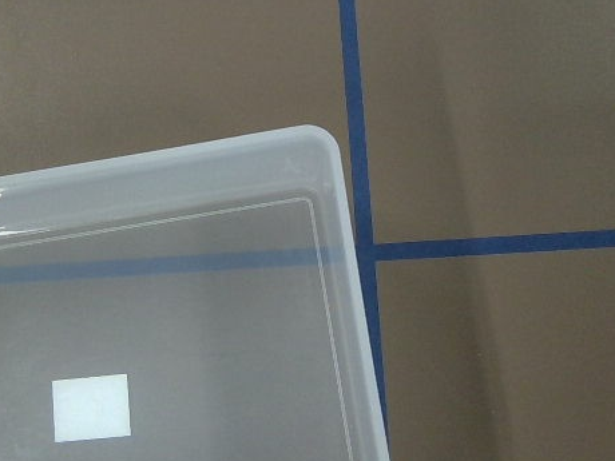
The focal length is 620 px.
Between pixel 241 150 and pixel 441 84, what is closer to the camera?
pixel 241 150

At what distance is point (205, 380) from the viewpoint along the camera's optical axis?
14.29 inches

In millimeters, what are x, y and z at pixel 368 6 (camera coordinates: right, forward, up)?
(38, 381, 139)

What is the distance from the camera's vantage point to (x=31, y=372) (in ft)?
1.202

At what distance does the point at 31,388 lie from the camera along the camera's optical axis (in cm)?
36.6

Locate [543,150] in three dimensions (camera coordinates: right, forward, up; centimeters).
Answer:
(13.9, 36.9, 4.7)

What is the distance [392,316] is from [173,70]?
20.0cm

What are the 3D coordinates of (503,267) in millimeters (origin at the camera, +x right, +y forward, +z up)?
(113, 364, -21)

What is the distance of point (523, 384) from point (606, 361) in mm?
48

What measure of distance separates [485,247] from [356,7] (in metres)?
0.166

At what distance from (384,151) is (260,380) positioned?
15.3cm

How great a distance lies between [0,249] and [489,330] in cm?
29.4

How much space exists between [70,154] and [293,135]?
0.177 m

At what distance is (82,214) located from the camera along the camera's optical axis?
36.0 cm

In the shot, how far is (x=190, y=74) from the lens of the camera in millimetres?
380

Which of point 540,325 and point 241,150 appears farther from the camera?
point 540,325

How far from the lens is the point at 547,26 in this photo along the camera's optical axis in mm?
376

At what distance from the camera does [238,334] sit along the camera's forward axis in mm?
365

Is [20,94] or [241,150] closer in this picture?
[241,150]

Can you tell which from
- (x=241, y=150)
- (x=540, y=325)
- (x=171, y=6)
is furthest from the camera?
(x=171, y=6)

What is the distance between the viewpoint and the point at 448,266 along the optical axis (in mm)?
365

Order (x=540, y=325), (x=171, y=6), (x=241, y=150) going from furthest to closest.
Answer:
(x=171, y=6), (x=540, y=325), (x=241, y=150)

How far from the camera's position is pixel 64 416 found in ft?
1.192
